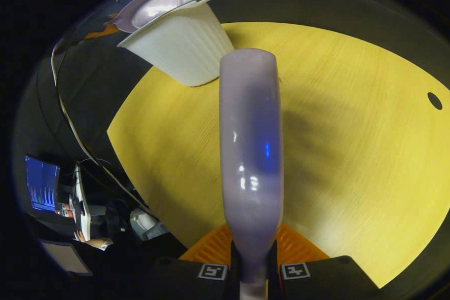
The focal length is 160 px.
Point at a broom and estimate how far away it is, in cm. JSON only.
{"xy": [251, 150], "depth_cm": 8.4}
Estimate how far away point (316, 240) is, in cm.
17.7
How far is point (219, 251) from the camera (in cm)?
8.7
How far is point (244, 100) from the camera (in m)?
0.081
